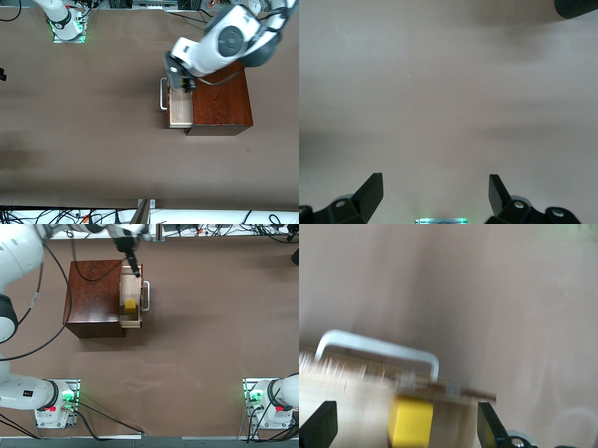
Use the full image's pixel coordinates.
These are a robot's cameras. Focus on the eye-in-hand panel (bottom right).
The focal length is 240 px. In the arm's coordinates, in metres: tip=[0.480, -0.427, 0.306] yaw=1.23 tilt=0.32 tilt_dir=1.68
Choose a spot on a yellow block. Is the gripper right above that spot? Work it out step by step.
Yellow block: at (409, 423)
Spot straight below the gripper: (381, 369)
Offset right in the image: about 0.044 m
Offset up in the image: about -0.089 m
Image right, in the arm's axes = (cos(yaw), sin(yaw)) = (cos(1.23), sin(1.23)) = (0.334, 0.942)
Image up, in the arm's axes = (-sin(yaw), cos(yaw)) = (-0.942, 0.334)
Move = offset right * image right + offset up * image up = 0.044 * (0.334, 0.942) + (-0.089) * (-0.942, 0.334) = (0.099, 0.012) m
Target = tip + move = (0.480, -0.427) + (0.099, 0.012) = (0.579, -0.415) m
Length of the move = sqrt(0.099^2 + 0.012^2) = 0.100 m
Lined up (within 0.02 m)? 0.100 >= 0.02, so no
